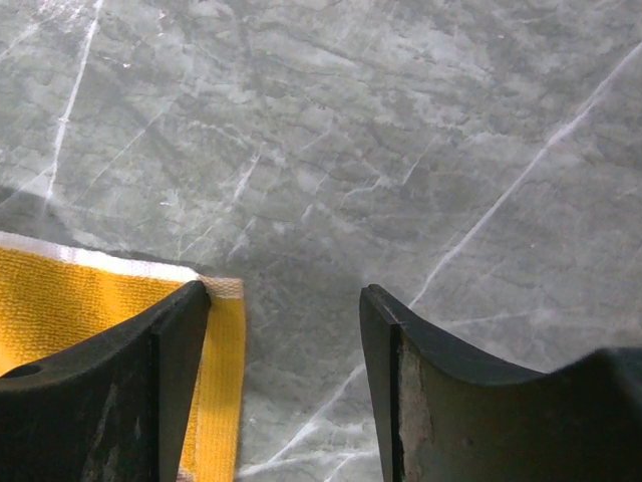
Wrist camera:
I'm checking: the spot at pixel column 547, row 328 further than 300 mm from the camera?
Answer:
No.
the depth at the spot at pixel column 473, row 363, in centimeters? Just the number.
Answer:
7.9
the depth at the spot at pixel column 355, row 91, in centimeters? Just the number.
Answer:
15.2
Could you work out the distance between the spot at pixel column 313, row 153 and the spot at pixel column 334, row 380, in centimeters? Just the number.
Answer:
8.2
